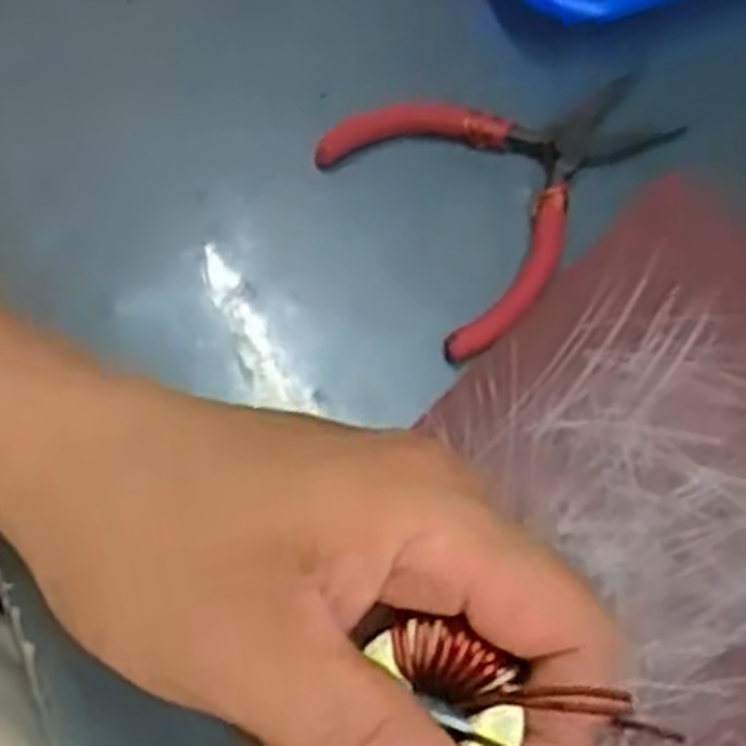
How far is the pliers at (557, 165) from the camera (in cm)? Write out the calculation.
Edges: (314, 160), (685, 130)
Actual size across the line of sight ≈ 12.7 cm
Apparent size = √((685 - 314)² + (160 - 130)²) = 372 px
Focal length ≈ 1130 px
Depth = focal length × actual size / apparent size = 1130 × 12.7 / 372 = 38.6 cm
